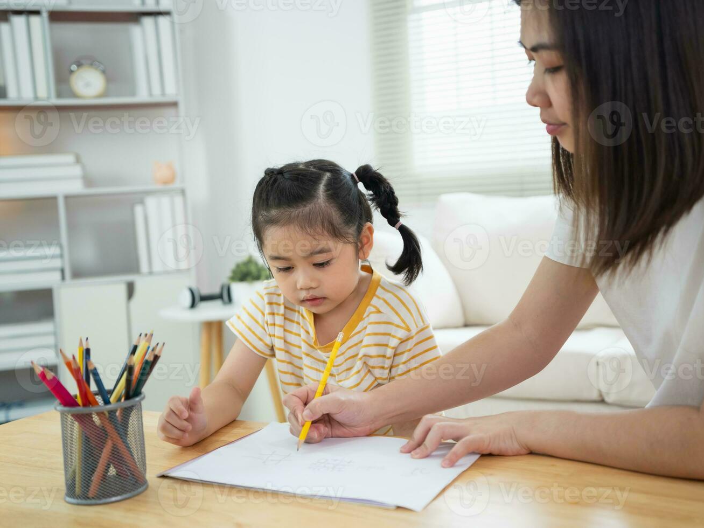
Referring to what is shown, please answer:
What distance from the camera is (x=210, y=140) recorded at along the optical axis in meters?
3.31

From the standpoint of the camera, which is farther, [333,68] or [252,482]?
[333,68]

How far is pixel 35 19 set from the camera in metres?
2.76

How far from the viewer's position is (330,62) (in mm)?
3209

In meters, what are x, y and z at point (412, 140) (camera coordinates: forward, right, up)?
(3.18, 0.29, 0.59)

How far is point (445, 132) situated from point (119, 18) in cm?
156

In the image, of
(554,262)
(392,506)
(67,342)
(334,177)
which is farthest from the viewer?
(67,342)

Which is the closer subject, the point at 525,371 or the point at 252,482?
the point at 252,482

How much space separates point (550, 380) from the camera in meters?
2.06

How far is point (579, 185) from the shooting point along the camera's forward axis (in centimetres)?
80

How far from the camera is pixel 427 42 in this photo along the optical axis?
310 cm

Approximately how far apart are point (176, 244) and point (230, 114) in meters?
0.73

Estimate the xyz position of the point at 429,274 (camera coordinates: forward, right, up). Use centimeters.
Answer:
(250, 29, -4)

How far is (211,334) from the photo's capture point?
272 centimetres

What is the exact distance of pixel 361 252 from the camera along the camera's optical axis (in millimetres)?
1221

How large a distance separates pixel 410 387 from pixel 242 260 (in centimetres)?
245

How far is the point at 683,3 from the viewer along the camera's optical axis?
0.69 m

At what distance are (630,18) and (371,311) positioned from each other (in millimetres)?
648

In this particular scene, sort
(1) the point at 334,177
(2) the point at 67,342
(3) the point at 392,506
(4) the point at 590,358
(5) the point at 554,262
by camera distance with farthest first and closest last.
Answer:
(2) the point at 67,342
(4) the point at 590,358
(1) the point at 334,177
(5) the point at 554,262
(3) the point at 392,506

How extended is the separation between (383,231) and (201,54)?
4.45 feet

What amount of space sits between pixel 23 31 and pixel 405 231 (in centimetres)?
225

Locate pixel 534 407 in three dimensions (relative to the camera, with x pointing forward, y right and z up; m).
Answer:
(2.07, 0.57, -0.45)

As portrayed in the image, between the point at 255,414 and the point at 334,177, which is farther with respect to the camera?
the point at 255,414
